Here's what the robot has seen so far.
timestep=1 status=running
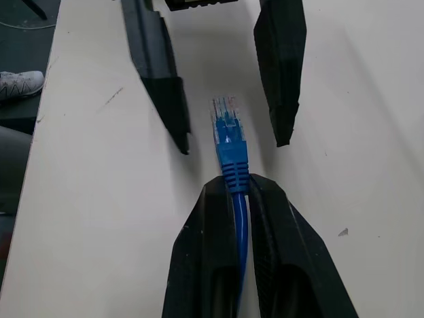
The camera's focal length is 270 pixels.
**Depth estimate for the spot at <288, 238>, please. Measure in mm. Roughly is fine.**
65 mm

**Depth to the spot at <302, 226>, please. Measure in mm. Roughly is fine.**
69 mm

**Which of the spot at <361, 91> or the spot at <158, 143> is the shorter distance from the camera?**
the spot at <158, 143>

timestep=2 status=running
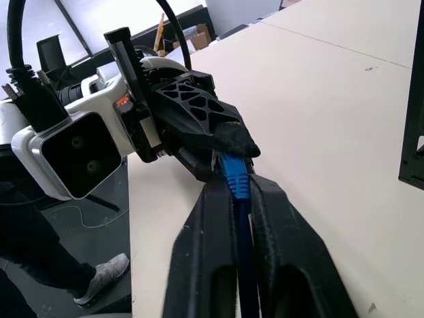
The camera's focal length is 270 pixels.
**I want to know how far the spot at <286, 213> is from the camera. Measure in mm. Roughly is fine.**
69 mm

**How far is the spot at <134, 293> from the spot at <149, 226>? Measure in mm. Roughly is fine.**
68 mm

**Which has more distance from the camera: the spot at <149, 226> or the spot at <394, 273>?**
the spot at <149, 226>

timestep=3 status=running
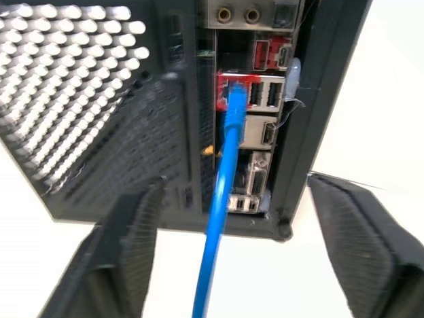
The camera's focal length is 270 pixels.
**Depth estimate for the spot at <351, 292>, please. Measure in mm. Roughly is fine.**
75 mm

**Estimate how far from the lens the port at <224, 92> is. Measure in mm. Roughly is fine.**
138 mm

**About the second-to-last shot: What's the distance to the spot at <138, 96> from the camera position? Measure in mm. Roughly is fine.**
154 mm

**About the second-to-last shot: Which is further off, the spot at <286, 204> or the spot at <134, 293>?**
the spot at <134, 293>

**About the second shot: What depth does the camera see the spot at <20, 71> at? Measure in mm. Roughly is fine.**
133 mm

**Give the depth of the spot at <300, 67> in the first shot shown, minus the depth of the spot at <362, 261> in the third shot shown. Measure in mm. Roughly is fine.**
33 mm

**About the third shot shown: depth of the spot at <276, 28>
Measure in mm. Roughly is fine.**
115 mm

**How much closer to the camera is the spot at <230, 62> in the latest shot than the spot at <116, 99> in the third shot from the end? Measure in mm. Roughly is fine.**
34 mm

